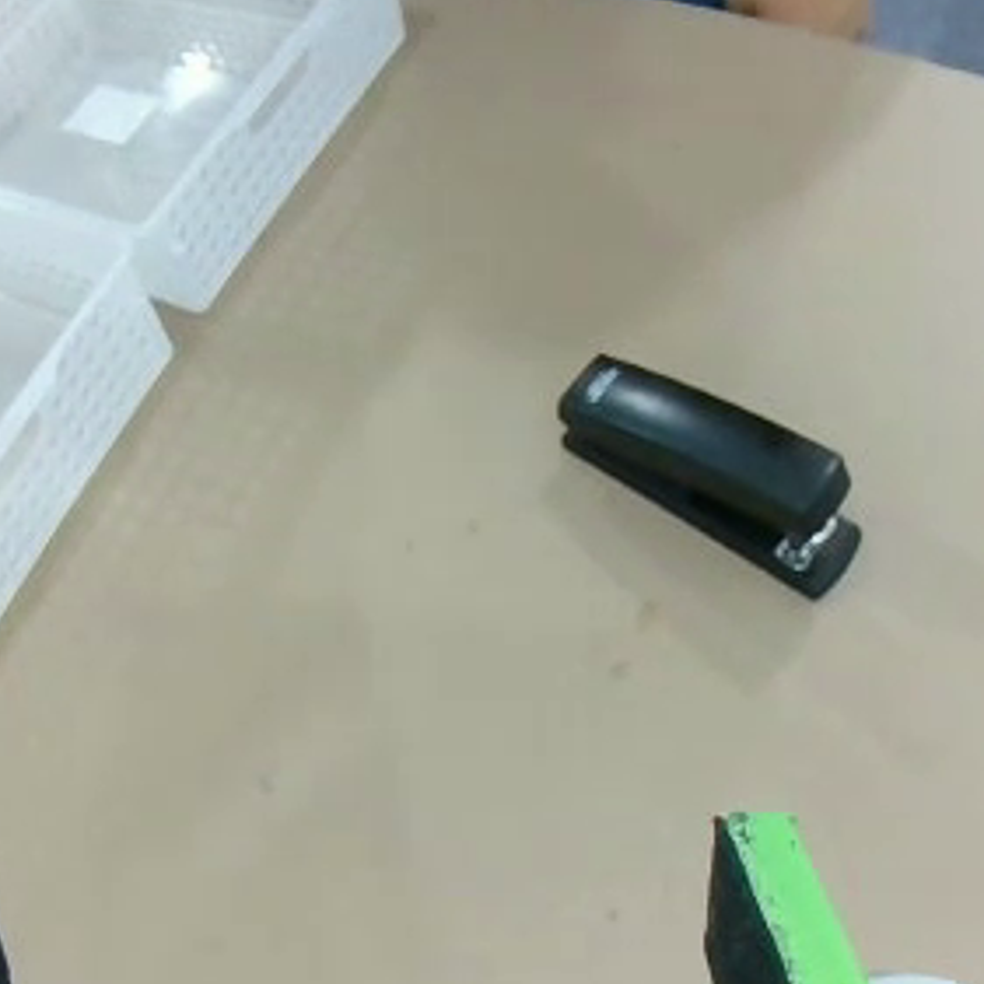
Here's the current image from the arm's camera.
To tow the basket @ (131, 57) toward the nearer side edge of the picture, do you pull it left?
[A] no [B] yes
[B] yes
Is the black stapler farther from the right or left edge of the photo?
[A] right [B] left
[B] left
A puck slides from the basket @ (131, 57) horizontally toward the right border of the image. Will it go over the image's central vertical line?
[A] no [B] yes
[B] yes
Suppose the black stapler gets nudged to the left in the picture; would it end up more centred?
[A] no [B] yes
[B] yes
